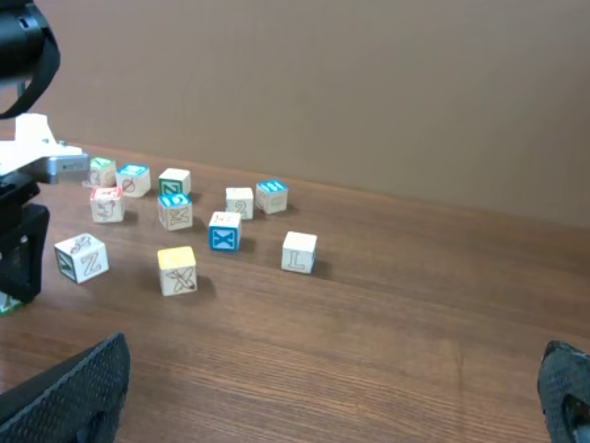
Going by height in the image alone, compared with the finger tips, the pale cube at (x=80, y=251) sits higher.
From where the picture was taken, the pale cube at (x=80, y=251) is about 37.0 cm away.
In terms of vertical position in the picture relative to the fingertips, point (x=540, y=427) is further down.
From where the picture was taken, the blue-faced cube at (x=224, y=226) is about 44.1 cm away.
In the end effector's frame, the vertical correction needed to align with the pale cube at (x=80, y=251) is 12.0 cm down.
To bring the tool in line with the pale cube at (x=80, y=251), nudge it left.
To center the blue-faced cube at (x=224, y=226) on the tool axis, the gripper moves 11.7 cm to the left and 13.3 cm down.
